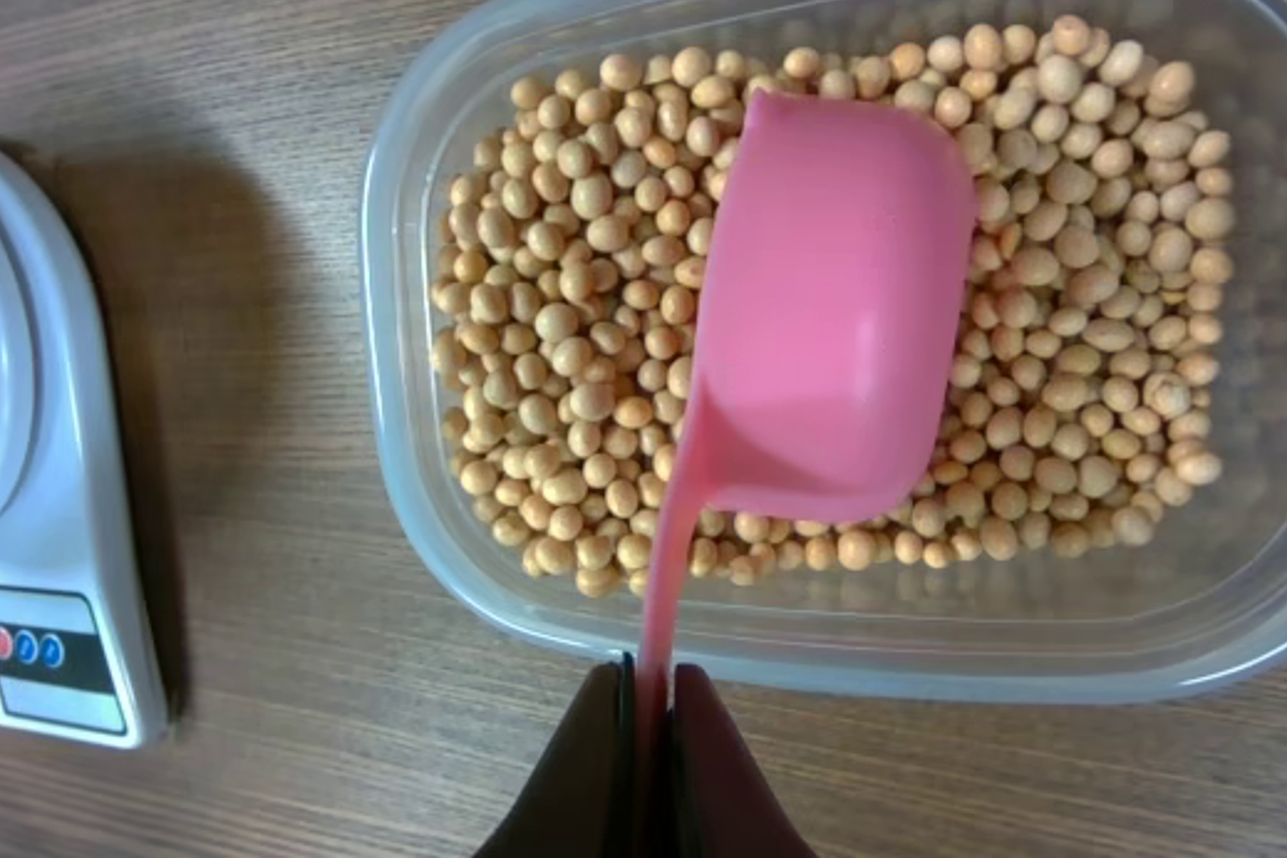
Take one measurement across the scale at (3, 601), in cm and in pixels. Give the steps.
Real size ≈ 20.6 cm
Edges: (16, 167), (16, 727)
Size in pixels = 727 - 167 = 560 px
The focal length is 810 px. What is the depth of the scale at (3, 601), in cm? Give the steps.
Depth = focal length * real size / size in pixels = 810 * 20.6 / 560 = 29.8 cm
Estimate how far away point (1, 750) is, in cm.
33.1
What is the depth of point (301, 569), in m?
0.26
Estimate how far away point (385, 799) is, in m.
0.26
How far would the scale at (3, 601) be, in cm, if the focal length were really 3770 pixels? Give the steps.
Depth = focal length * real size / size in pixels = 3770 * 20.6 / 560 = 138.7 cm
